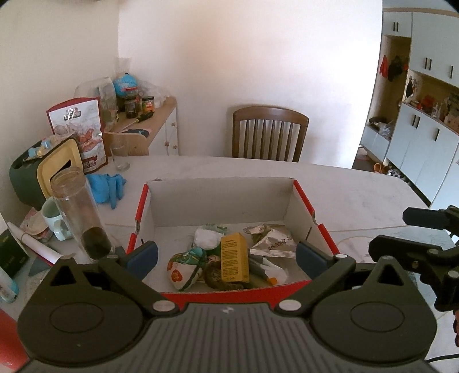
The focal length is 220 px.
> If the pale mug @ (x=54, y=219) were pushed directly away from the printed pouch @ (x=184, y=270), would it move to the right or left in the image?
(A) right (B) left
B
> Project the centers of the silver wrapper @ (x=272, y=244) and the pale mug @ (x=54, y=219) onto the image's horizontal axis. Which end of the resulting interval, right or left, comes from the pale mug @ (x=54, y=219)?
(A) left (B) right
A
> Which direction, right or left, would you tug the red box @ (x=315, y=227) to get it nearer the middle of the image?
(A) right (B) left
B
